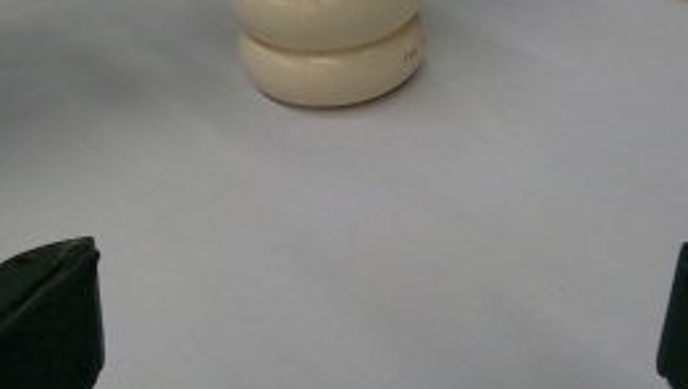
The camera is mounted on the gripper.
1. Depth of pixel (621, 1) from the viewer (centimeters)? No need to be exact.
37 cm
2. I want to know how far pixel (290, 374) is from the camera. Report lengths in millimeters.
189 mm
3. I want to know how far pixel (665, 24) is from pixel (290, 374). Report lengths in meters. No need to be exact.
0.30 m
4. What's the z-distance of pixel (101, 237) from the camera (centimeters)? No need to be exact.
24 cm
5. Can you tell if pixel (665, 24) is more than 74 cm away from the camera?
No
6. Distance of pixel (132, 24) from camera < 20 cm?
No
